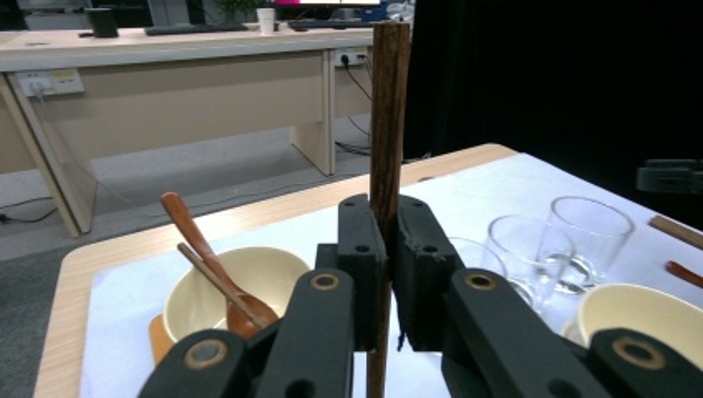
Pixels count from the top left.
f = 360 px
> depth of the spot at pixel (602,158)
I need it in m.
Estimated at 1.215 m.
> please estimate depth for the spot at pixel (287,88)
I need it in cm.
169.8 cm.
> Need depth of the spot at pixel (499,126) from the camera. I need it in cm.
I'd say 154.8 cm.
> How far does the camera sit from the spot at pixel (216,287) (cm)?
That's 29.6 cm.
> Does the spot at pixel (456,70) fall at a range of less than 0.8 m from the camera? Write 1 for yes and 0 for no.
0
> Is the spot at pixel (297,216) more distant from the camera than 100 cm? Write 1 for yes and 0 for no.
0
